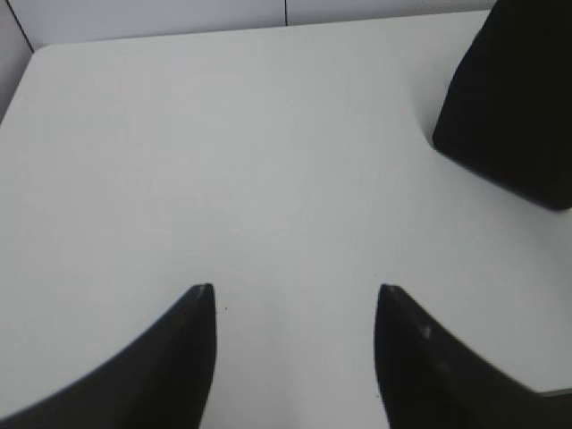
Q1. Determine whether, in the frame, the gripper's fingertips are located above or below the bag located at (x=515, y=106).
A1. In the frame, the gripper's fingertips are below the bag located at (x=515, y=106).

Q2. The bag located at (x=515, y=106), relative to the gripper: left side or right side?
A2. That's right.

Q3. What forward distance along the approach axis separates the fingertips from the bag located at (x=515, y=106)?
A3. Something like 32.8 centimeters.

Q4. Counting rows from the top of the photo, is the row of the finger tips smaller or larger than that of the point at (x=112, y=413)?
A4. The row number is smaller for the finger tips.

